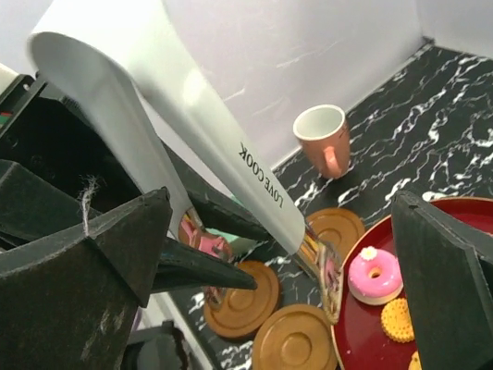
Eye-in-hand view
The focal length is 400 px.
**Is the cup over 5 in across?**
No.

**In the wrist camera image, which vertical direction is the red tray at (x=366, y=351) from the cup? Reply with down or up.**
Down.

